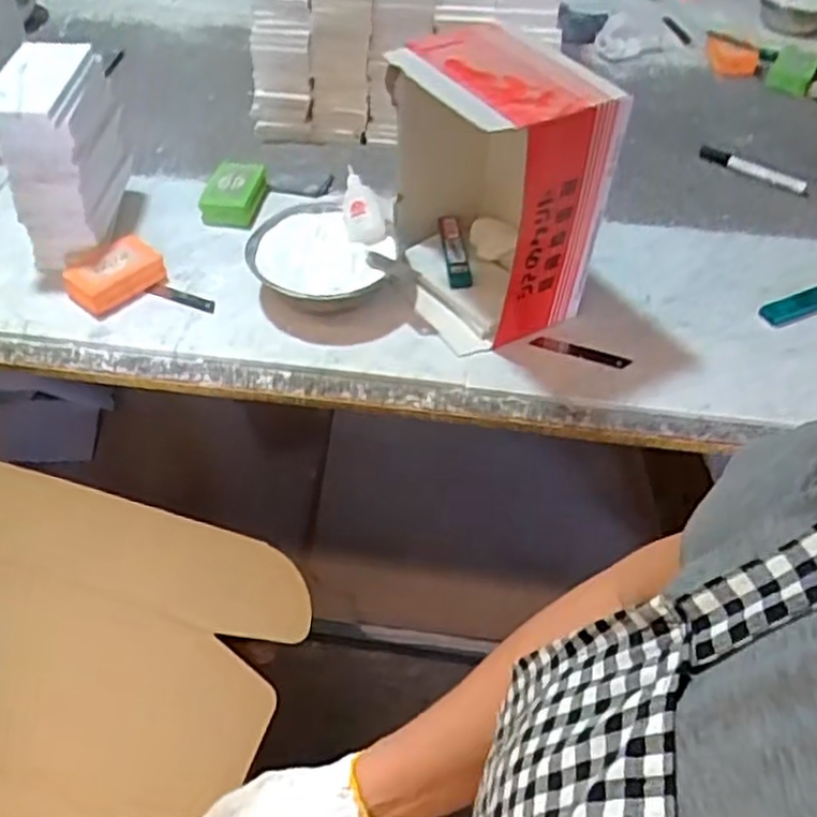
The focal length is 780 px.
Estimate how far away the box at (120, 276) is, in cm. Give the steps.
Edges: (71, 300), (157, 251)
Physical size across the view ~ 10.7 cm
Size in the image = sqrt((157 - 71)**2 + (300 - 251)**2) = 99 px
Depth = focal length * physical size / size in the image = 780 * 10.7 / 99 = 84.3 cm
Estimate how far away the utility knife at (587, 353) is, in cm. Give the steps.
Edges: (532, 339), (629, 365)
Physical size across the view ~ 10.3 cm
Size in the image = sqrt((629 - 532)**2 + (365 - 339)**2) = 100 px
Depth = focal length * physical size / size in the image = 780 * 10.3 / 100 = 80.3 cm
